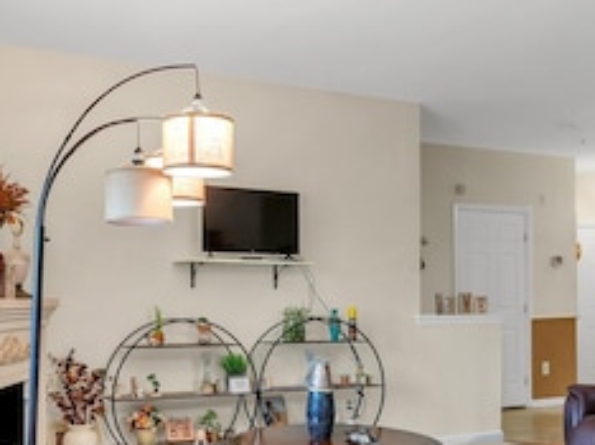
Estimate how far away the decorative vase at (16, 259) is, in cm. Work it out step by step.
Opposite edges: (19, 228), (17, 298)
Actual size ≈ 36.5 cm
Apparent size = √((19 - 17)² + (298 - 228)²) = 70 px
Focal length ≈ 740 px
Depth = focal length × actual size / apparent size = 740 × 36.5 / 70 = 385.9 cm
